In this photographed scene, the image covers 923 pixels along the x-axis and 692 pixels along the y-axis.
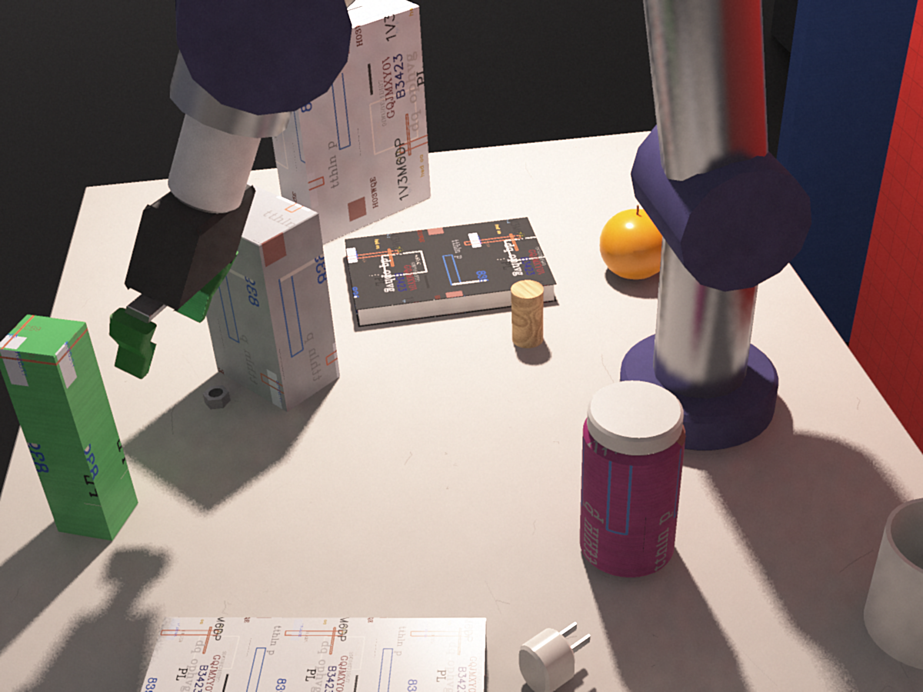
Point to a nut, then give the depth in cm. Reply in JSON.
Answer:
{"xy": [216, 397], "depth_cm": 96.7}

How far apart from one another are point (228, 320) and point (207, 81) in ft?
1.118

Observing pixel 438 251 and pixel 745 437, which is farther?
pixel 438 251

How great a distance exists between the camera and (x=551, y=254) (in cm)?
114.9

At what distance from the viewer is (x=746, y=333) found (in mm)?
878

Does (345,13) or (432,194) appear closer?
(345,13)

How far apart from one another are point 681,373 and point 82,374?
0.449m

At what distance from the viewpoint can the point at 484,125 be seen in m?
3.474

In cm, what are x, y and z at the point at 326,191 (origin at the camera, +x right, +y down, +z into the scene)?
(-13.7, -15.7, 115.4)

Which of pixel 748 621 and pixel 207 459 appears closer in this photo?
pixel 748 621

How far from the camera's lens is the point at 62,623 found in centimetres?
78.7

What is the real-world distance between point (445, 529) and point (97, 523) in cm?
25.8

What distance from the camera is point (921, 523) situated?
746 millimetres

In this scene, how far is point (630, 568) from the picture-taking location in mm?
786

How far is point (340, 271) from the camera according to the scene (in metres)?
1.140

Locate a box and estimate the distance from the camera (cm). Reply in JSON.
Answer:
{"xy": [276, 306], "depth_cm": 90.4}

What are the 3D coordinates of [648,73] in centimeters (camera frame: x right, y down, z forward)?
(61.5, -89.9, 374.1)

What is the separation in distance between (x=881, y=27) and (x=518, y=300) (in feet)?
4.620

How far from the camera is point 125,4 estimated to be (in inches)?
176.91
